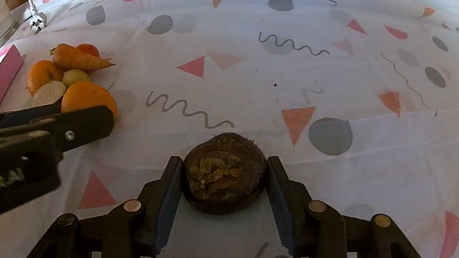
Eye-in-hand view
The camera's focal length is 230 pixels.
Input: After an up-down flip of the picture, where would the dark brown round fruit seen at column 225, row 169 sit relative to the carrot: left or right?
A: left B: right
Output: B
Input: Which side of the dark brown round fruit seen at column 225, row 169 is the carrot on, right or left?
A: left B: right
Output: A
Input: Which half of the photo, left or right, would you crop off to keep the part of the thin creased patterned cloth seen at column 354, row 75?
A: left B: right
Output: A
Input: To get the dark brown round fruit seen at column 225, row 169 sharp after focusing on the carrot, would the focus have to move closer in?
A: yes B: no
Output: A
Input: If the photo were a map with north at the top, would the carrot be north of the dark brown round fruit seen at column 225, row 169?
A: yes B: no
Output: A
Input: If the image is covered over from the bottom upward, is the dark brown round fruit seen at column 225, row 169 hidden before the carrot?
A: no B: yes
Output: B
